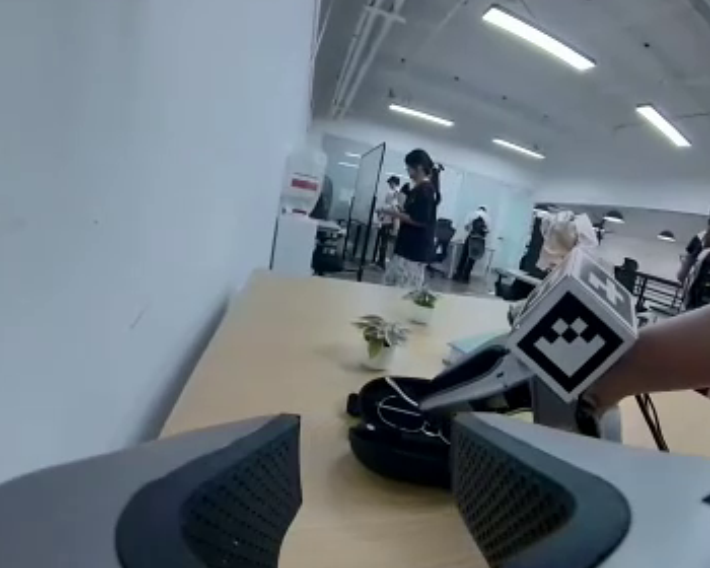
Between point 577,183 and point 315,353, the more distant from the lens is point 577,183.
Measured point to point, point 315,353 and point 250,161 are two feet apart.
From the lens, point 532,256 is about eight feet away.
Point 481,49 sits eleven feet from the camera.
